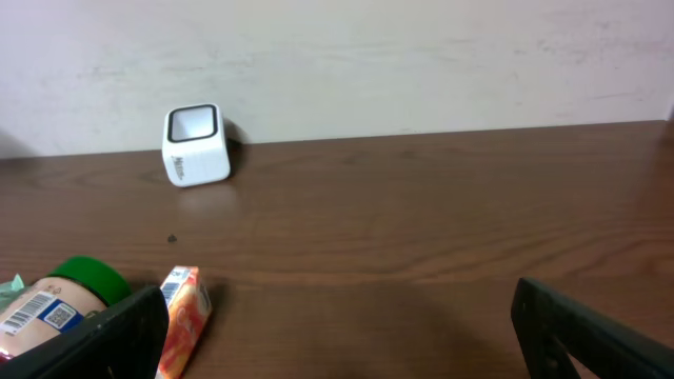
How far in front of the end effector tip, along its axis, is the red packet? A rough figure will do.
=> 129 mm
how much do we shift the wrist sideways to center the fingers on the red packet
A rough figure will do.
=> 114 mm to the left
